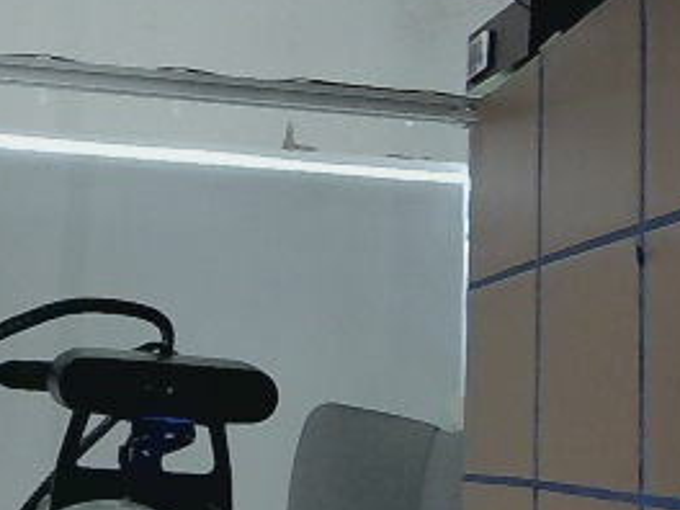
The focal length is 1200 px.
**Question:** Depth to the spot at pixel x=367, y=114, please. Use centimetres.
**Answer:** The estimated depth of the spot at pixel x=367, y=114 from the camera is 159 centimetres.

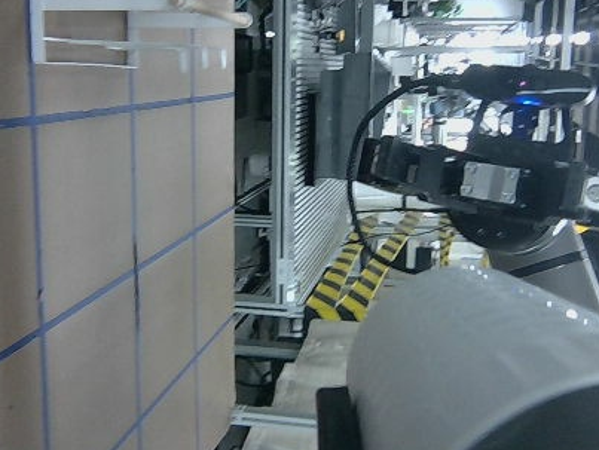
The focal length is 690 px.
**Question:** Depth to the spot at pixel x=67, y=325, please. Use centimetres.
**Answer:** The estimated depth of the spot at pixel x=67, y=325 from the camera is 86 centimetres.

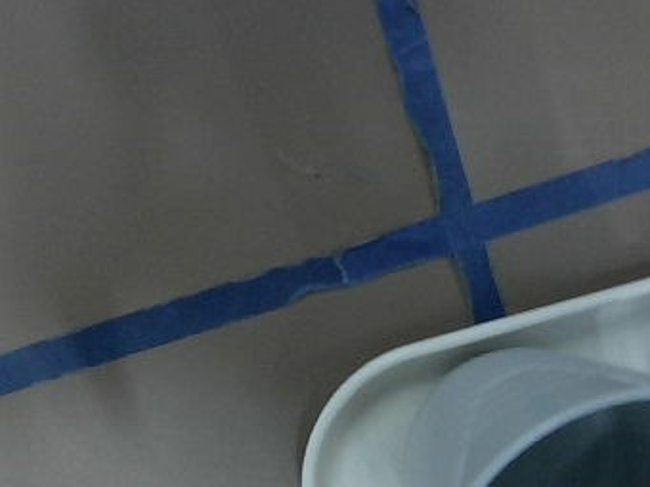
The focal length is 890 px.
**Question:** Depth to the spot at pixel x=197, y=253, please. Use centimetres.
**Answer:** The estimated depth of the spot at pixel x=197, y=253 from the camera is 21 centimetres.

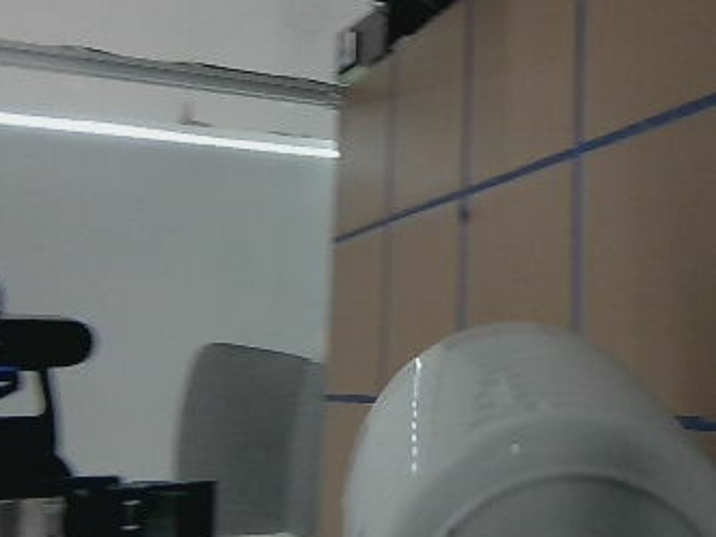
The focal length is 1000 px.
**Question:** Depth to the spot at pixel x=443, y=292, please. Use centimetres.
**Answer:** The estimated depth of the spot at pixel x=443, y=292 from the camera is 117 centimetres.

